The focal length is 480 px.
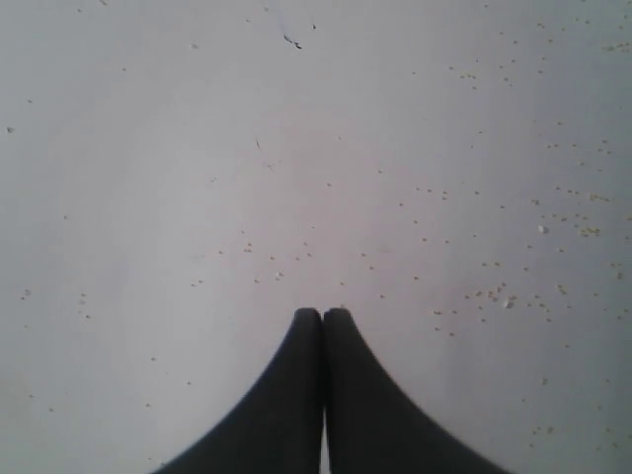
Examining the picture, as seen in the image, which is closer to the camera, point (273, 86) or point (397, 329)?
point (397, 329)

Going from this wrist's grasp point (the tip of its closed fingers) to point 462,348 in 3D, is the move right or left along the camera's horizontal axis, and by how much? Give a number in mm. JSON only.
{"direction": "right", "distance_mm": 85}

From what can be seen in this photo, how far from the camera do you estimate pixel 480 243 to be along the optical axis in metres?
0.291

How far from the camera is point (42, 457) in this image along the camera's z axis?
0.975 feet

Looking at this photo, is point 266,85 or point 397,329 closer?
point 397,329

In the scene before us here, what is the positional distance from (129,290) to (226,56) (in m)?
0.160

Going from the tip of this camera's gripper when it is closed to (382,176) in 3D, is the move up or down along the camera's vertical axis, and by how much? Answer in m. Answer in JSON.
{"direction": "up", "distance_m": 0.056}

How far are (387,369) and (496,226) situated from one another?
107 mm

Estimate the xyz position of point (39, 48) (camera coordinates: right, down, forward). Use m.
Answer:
(-0.181, -0.110, 0.324)

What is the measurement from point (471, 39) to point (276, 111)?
0.423 ft

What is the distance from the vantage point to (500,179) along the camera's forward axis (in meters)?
0.294

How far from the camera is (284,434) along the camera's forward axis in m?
0.068

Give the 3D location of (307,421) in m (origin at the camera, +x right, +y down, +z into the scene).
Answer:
(-0.001, 0.030, 0.072)

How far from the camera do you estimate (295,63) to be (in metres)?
0.311

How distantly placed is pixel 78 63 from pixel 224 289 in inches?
6.96

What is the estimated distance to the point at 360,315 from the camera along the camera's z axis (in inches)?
11.47

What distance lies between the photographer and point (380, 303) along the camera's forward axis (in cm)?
29.1

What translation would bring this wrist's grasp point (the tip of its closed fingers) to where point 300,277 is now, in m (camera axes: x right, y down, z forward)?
(-0.010, 0.006, 0.176)

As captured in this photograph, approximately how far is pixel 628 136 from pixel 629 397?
0.151m

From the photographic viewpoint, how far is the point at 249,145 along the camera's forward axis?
307mm

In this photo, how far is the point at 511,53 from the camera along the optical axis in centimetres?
30.3

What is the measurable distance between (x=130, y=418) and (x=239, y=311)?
0.297 ft

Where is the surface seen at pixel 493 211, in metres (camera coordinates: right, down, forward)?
(0.107, -0.002, 0.293)

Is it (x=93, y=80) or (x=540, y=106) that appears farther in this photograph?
(x=93, y=80)

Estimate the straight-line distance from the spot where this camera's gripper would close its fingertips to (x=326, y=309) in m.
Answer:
0.176
